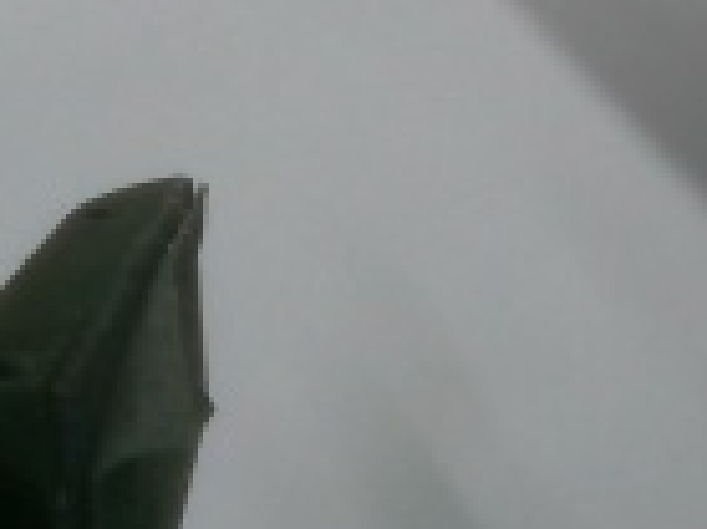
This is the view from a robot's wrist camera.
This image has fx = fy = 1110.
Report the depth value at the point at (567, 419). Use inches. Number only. 6.9
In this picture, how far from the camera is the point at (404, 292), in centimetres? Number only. 18.8
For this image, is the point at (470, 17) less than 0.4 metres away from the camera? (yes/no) yes
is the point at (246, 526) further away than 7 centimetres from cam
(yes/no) yes
